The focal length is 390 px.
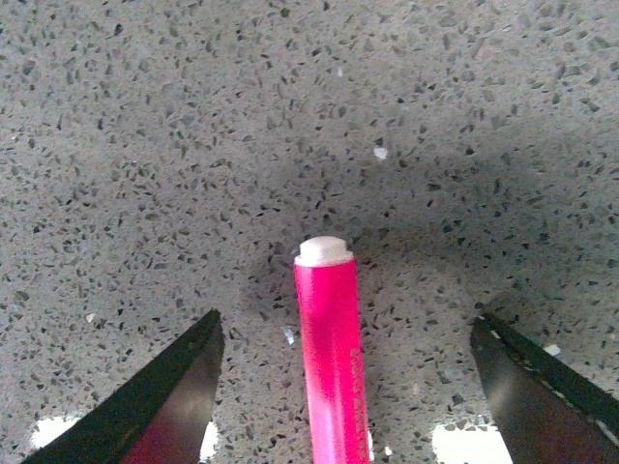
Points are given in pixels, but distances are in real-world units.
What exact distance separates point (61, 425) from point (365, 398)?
0.100 m

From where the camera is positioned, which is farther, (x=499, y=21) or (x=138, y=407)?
(x=499, y=21)

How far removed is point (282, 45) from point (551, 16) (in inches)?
2.58

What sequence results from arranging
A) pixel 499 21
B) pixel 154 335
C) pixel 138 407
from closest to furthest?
pixel 138 407 < pixel 499 21 < pixel 154 335

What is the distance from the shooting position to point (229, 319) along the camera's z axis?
111 mm

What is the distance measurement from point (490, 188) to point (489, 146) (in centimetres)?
1.0

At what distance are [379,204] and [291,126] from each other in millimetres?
31

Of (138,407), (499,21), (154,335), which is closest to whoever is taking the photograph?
(138,407)

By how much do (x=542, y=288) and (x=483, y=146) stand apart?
3.9cm

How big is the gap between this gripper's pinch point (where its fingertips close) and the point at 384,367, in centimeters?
1.9

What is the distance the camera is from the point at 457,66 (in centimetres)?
9.5

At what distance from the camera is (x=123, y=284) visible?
11.6 centimetres

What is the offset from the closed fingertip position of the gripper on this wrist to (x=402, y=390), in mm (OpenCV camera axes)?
(18, 20, 5)

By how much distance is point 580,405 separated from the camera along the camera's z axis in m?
0.065

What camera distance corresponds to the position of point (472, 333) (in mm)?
100

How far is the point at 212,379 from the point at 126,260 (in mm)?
47

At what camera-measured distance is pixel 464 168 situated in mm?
97

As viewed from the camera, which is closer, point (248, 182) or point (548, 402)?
point (548, 402)

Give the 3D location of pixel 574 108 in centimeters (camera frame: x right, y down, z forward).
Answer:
(6.4, -3.1, 9.2)

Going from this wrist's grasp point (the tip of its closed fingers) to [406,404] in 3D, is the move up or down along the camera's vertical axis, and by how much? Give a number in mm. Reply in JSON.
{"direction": "down", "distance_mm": 24}

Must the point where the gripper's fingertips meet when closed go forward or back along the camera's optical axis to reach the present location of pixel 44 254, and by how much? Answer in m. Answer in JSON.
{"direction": "forward", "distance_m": 0.018}

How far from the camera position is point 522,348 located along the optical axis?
81 millimetres

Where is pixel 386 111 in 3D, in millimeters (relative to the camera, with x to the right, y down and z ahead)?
(20, -32, 99)

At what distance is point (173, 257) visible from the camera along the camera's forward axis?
0.112 m

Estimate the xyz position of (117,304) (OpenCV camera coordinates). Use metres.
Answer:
(-0.059, 0.021, 0.117)

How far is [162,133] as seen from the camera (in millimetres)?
109

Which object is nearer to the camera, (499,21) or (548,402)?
(548,402)
